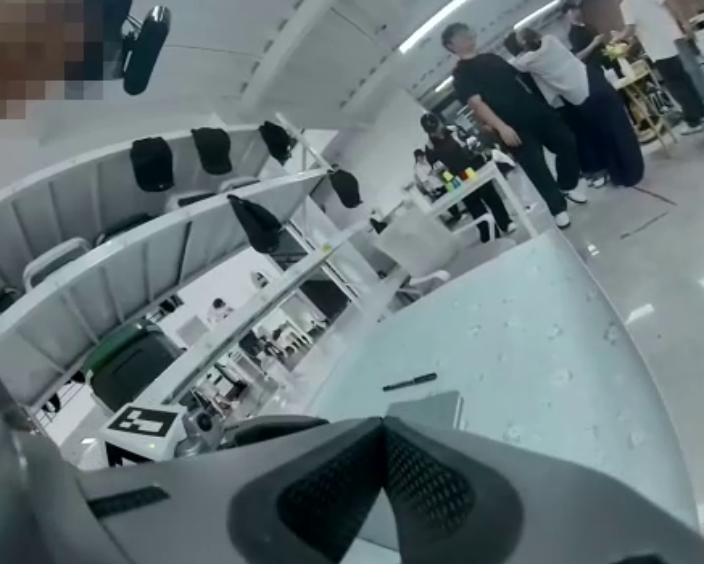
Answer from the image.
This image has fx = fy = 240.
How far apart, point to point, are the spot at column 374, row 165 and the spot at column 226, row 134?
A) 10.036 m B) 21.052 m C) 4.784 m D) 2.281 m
C

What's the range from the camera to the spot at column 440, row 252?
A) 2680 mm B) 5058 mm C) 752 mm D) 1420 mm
D

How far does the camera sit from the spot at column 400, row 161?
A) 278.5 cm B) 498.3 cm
B

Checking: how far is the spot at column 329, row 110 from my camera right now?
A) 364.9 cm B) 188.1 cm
A

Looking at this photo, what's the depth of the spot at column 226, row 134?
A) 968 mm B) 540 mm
A

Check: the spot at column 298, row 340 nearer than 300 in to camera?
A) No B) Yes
B

